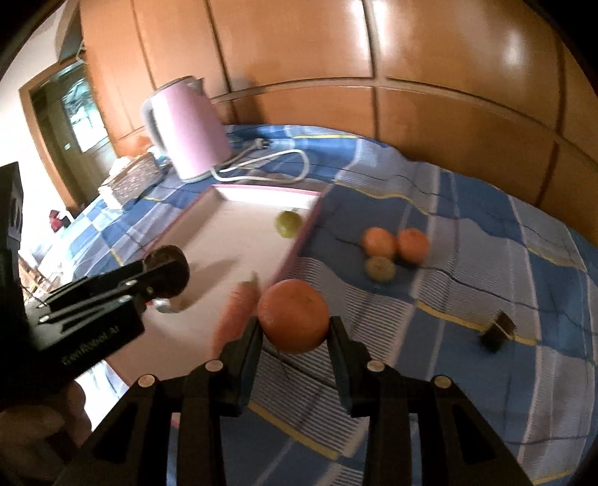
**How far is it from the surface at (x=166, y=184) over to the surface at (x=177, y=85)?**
Best guess: 0.271m.

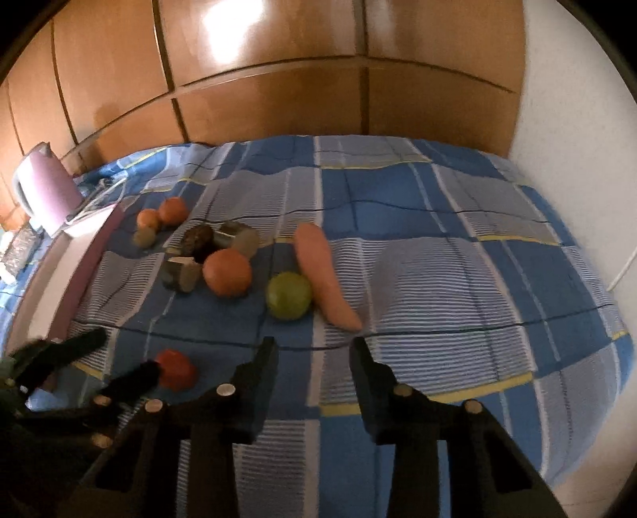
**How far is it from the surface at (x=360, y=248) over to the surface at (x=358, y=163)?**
Best guess: 0.182m.

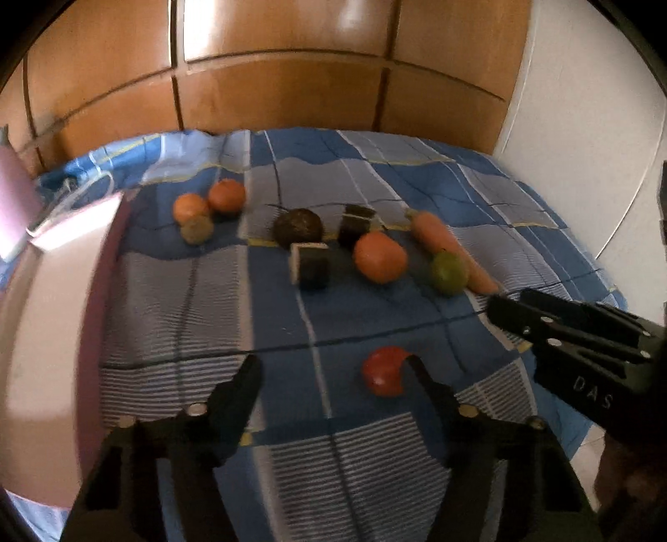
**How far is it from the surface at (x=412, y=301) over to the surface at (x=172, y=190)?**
Best guess: 0.299m.

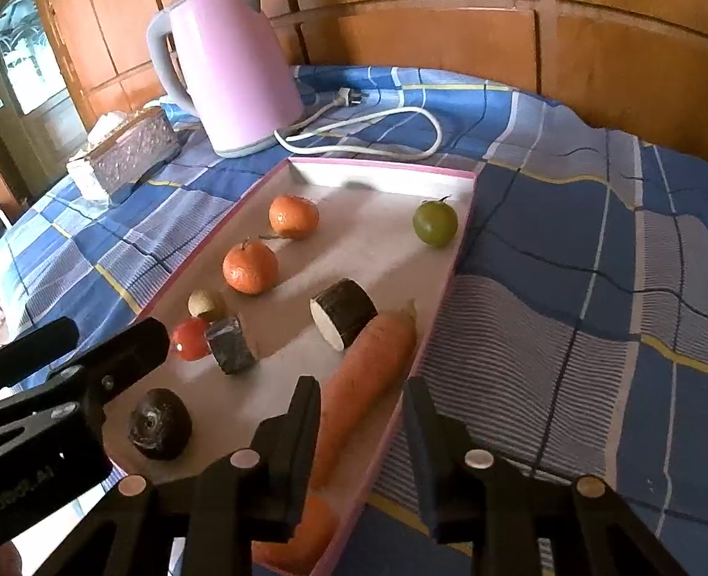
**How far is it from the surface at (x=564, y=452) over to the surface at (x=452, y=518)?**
Best guess: 0.122m.

